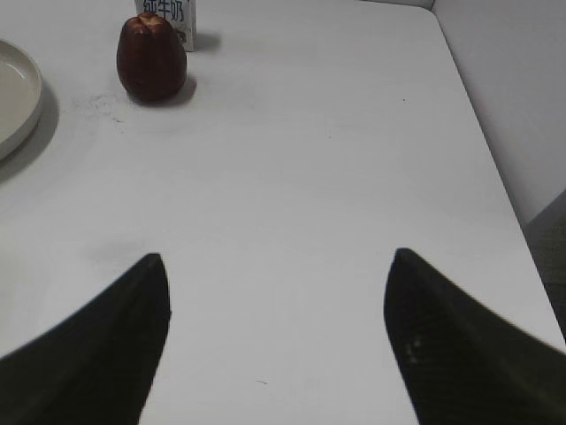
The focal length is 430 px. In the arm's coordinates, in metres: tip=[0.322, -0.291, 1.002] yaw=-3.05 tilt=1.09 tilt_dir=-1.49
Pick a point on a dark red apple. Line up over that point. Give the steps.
Dark red apple: pixel (151, 57)
Where the gripper would land: below the image
Gap right in the image ≈ -0.119 m
Gap up in the image ≈ 0.322 m
Image right, in the arm's axes = (cos(yaw), sin(yaw)) = (cos(-3.05), sin(-3.05)) = (-0.996, -0.091)
Image up, in the arm's axes = (-sin(yaw), cos(yaw)) = (0.091, -0.996)
Move = gap right · image right + gap up · image up = -0.119 · (-0.996, -0.091) + 0.322 · (0.091, -0.996) = (0.148, -0.310) m
New position = tip + move = (0.322, -0.291) + (0.148, -0.310) = (0.470, -0.601) m
Length of the move = √(0.148² + (-0.310)²) = 0.344 m
Lined up to begin with (within 0.02 m)? 0.344 ≥ 0.02, so no
